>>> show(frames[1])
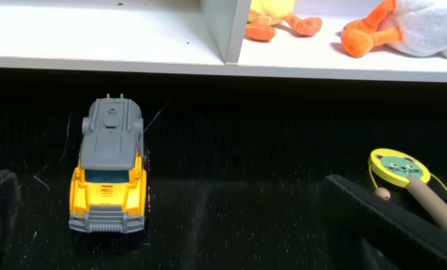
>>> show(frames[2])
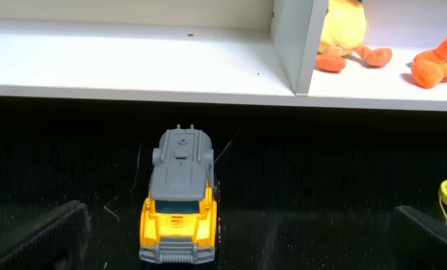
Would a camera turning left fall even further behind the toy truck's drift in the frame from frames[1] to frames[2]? yes
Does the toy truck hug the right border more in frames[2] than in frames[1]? yes
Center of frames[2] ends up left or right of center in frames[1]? left
